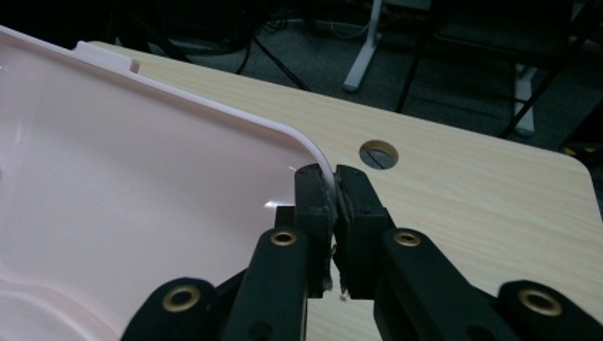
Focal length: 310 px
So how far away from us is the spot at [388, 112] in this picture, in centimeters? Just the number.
44.0
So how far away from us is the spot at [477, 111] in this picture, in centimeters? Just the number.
138.1
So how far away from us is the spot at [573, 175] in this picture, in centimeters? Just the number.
37.4
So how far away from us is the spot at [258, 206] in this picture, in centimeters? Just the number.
16.4
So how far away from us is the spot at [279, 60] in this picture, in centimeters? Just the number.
159.9
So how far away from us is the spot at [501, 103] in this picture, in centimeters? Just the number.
141.5
